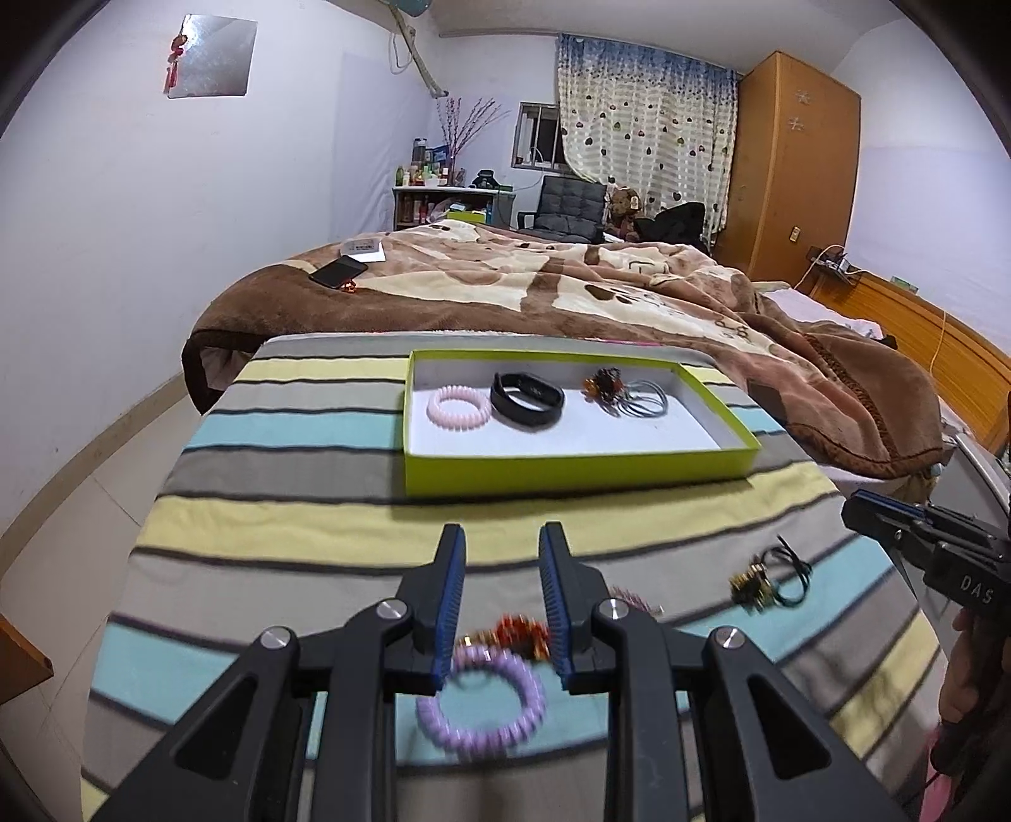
[request] Does reaching the black wristband with the camera take a longer move than reaching the phone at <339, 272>?
[reply] no
[request] Rotate this picture by 180°. Which side is the black wristband on relative to the phone, right or left?
[reply] left
[request] Does reaching the phone with the camera take a longer move than reaching the black wristband?
[reply] yes
[request] With x counting up from the image's left edge, would assigning the phone's x to the black wristband by mistake give an x that is too small or too large?
[reply] too small
[request] In a selfie-style mirrored version of this photo, is the striped cloth at <282, 518> on the right side?
[reply] yes
